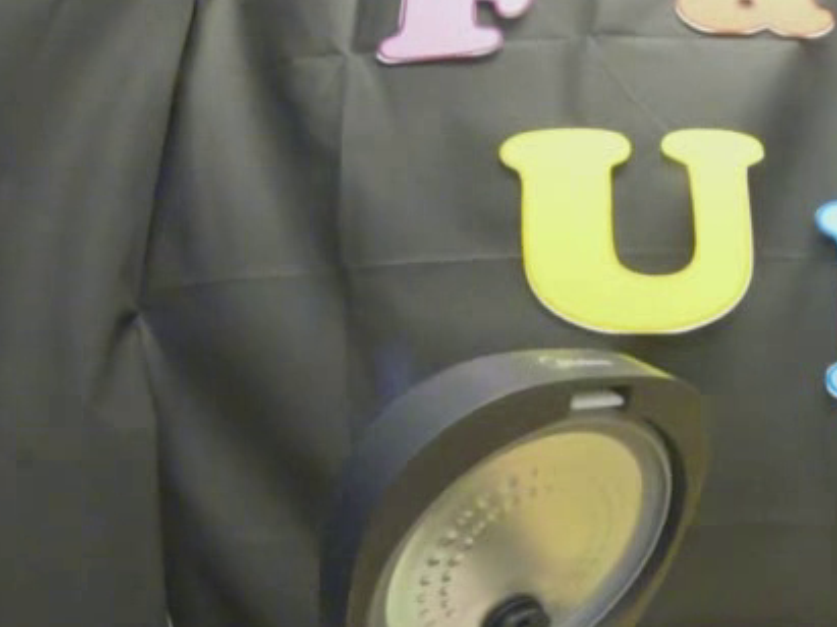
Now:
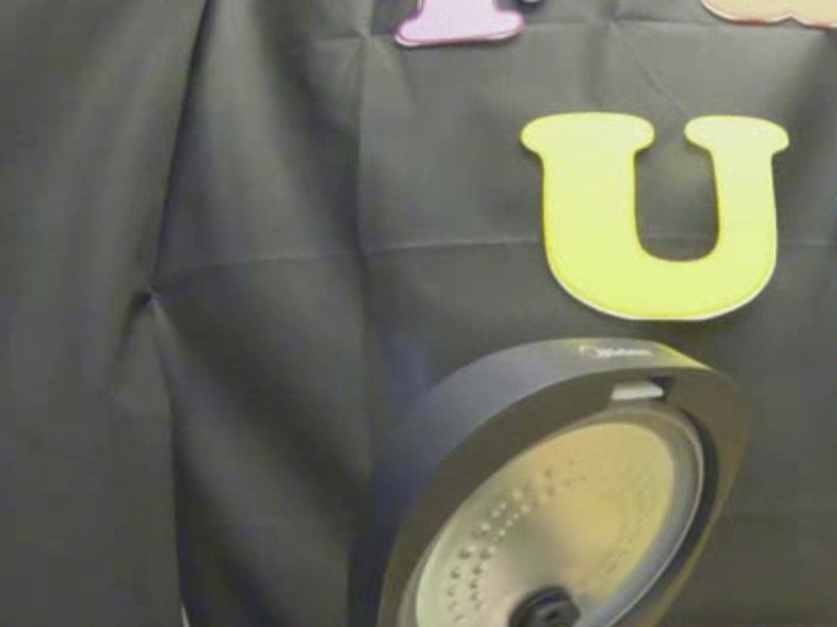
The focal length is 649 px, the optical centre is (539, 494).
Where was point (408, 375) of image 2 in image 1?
[389, 391]
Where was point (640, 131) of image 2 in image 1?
[617, 146]
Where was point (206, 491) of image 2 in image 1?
[192, 505]
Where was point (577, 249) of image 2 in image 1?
[555, 264]
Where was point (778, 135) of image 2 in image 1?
[754, 147]
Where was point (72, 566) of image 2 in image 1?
[60, 579]
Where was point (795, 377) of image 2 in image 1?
[772, 388]
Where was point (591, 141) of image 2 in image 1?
[569, 157]
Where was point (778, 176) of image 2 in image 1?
[754, 188]
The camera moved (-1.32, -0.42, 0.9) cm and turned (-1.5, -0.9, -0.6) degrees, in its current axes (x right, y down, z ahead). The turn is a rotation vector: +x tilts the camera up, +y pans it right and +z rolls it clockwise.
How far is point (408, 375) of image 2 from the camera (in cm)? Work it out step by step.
Match in image 1: (389, 391)
Lens distortion: too large to triangulate
Depth ≈ 88.6 cm
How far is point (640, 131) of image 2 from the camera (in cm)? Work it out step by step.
Match in image 1: (617, 146)
Lens distortion: too large to triangulate
Depth ≈ 76.6 cm
